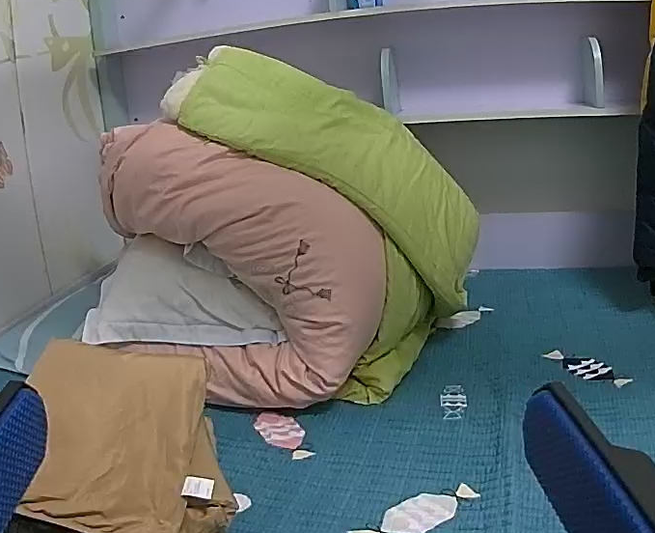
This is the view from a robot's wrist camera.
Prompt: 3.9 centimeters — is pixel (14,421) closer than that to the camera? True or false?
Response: false

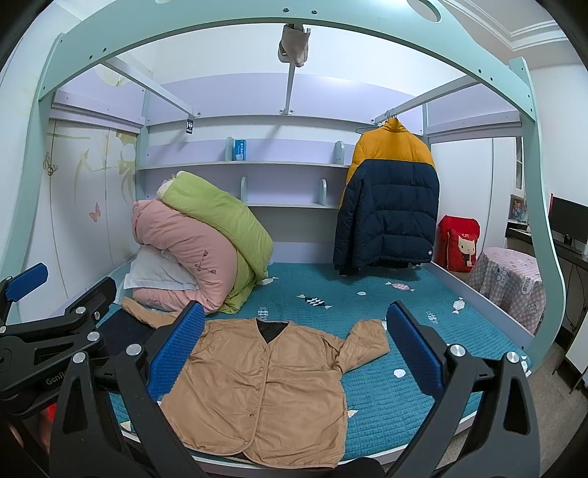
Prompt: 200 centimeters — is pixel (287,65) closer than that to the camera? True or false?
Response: true

